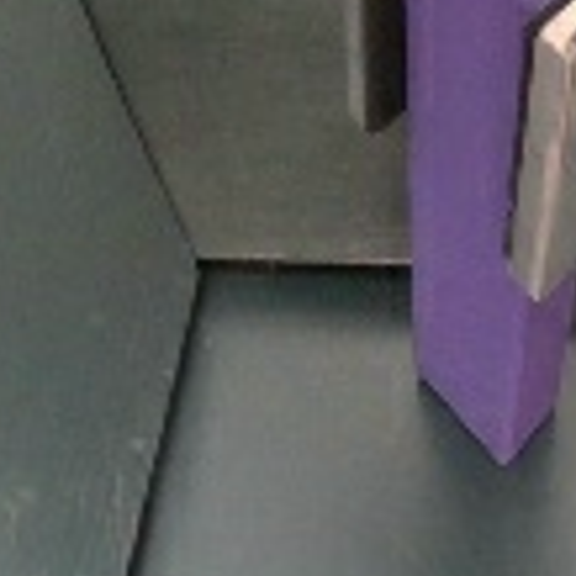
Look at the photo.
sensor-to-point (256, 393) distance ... 22 cm
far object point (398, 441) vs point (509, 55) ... point (398, 441)
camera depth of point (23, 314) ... 19 cm
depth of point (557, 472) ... 19 cm
